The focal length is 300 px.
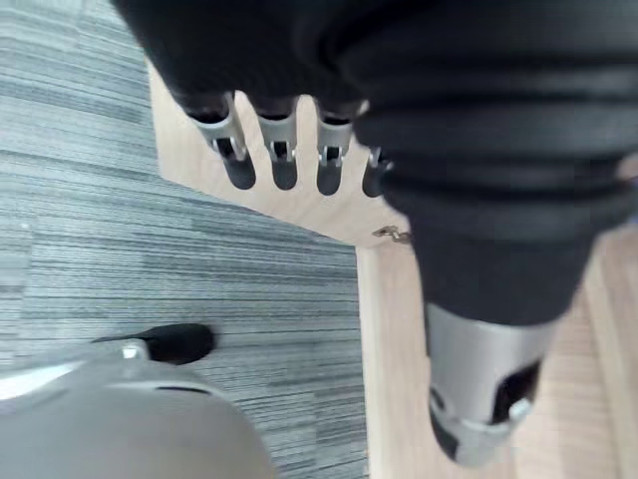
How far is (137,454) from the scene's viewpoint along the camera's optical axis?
111 mm

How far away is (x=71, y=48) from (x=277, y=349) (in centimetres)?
67.7

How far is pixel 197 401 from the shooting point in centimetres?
15.7

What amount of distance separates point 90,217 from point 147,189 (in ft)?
0.32

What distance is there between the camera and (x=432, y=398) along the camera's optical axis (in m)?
0.06

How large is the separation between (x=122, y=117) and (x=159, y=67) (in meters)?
0.63

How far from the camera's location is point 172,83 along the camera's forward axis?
0.07 metres

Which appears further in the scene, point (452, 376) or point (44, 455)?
point (44, 455)

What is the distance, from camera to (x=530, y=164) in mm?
40

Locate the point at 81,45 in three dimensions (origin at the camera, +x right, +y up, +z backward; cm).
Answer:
(-45.7, 37.6, -55.6)

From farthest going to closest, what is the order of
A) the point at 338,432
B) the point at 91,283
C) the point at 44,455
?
the point at 338,432
the point at 91,283
the point at 44,455

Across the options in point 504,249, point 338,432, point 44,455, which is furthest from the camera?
point 338,432

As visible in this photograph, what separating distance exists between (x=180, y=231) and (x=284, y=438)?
425mm

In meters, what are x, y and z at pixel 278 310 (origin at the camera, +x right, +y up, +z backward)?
(-0.095, -0.126, -0.598)

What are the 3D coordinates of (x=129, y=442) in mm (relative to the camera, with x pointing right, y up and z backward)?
(-76, -75, -115)

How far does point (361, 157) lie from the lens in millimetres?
355

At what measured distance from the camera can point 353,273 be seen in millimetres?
692

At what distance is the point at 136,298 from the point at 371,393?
48.0cm

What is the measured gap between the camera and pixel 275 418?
552mm

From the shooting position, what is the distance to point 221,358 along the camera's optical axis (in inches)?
21.08

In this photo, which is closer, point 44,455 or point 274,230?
point 44,455

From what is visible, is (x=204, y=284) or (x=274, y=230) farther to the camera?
(x=274, y=230)

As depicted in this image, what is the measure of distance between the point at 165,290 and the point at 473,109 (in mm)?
574
